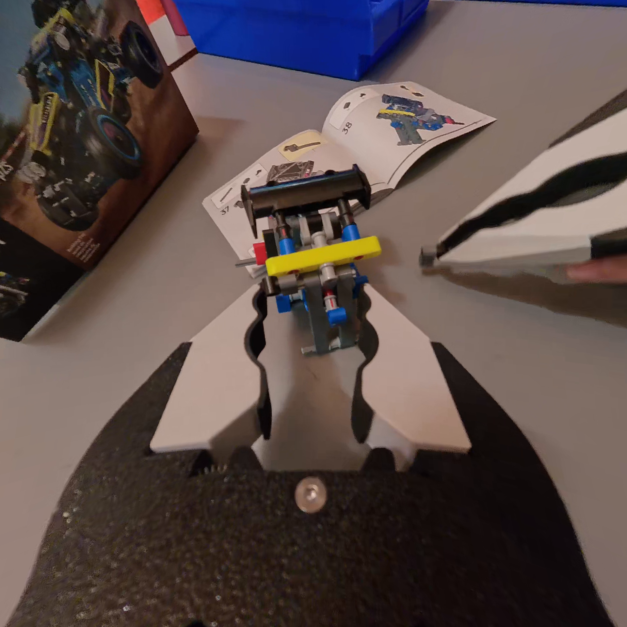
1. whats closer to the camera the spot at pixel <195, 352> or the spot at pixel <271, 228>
The spot at pixel <195, 352>.
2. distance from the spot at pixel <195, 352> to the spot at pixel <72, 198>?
~20.0cm.
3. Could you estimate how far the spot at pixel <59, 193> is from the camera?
~18.7cm.
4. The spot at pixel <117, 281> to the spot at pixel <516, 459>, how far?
~26.3cm.
